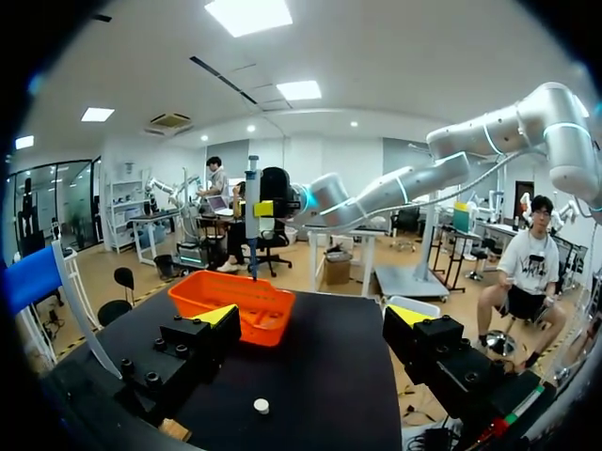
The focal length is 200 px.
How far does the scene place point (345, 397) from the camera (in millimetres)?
244

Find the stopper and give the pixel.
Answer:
(261,405)

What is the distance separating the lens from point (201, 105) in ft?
8.384

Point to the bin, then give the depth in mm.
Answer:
(236,299), 504 mm

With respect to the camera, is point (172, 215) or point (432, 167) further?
point (172, 215)

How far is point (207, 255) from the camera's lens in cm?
235.1

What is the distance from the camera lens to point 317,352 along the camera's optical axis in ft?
1.169

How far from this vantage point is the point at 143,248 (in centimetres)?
294.4

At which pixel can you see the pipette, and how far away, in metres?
[251,203], 0.327 metres

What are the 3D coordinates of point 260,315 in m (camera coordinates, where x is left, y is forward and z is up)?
(0.125, 0.459, -0.202)

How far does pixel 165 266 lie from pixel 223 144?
15.231 feet

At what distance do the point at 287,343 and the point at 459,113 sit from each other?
3.936 meters

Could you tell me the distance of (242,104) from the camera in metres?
2.856

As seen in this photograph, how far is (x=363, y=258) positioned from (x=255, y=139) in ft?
14.765

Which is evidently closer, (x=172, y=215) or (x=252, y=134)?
(x=172, y=215)

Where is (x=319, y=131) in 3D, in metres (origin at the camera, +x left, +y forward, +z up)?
(-0.226, 4.535, 2.603)

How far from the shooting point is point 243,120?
345.9 centimetres

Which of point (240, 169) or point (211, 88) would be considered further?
point (240, 169)

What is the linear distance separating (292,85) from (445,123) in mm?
2941

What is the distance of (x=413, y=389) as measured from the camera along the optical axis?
2.649ft
